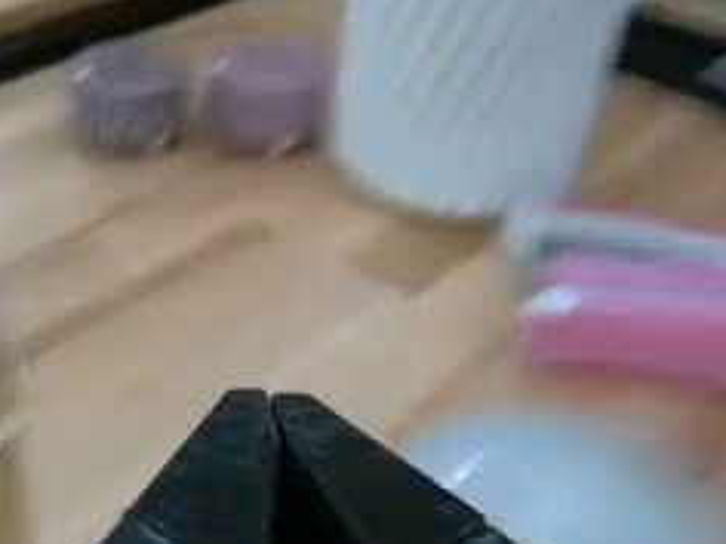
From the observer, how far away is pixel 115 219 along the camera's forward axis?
1.435ft

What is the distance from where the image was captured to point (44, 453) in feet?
1.05

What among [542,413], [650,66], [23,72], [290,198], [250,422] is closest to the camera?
[250,422]

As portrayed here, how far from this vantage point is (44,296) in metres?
0.39

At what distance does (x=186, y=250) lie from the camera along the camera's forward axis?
42.7 centimetres

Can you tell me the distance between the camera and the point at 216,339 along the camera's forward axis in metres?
0.38

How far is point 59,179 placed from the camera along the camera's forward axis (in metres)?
0.46

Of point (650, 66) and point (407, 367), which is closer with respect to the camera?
point (407, 367)

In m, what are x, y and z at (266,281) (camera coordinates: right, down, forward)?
(-0.041, 0.004, 0.417)

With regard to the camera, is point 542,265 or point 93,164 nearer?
point 542,265

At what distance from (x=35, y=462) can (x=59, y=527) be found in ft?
0.10

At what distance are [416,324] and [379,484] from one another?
0.33 meters

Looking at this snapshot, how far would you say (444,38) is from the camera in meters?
0.42

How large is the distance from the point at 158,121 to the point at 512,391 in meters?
0.21

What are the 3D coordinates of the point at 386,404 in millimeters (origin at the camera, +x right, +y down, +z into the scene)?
(7, 48, 369)

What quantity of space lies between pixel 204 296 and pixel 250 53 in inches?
6.17

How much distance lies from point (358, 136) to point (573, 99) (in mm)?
93

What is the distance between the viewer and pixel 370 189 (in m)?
0.48

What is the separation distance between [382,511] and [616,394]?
330 millimetres

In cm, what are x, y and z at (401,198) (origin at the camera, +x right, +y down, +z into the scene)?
(1.5, -3.4, 47.2)

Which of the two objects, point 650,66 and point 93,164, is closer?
point 93,164

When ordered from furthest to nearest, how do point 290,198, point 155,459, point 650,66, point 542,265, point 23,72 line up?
point 650,66
point 23,72
point 290,198
point 542,265
point 155,459

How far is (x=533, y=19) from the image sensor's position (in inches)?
16.50
